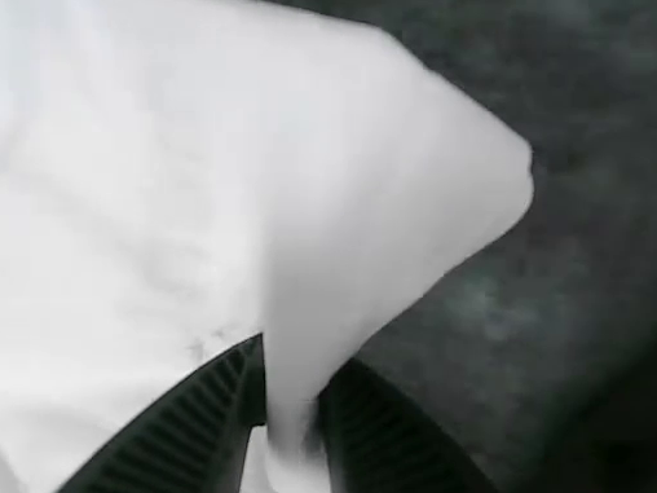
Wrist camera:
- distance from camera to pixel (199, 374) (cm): 11.3
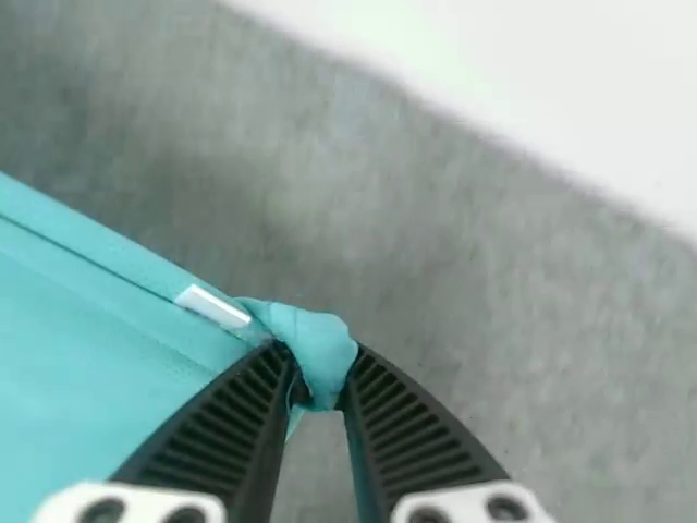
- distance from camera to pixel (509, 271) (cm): 29.5
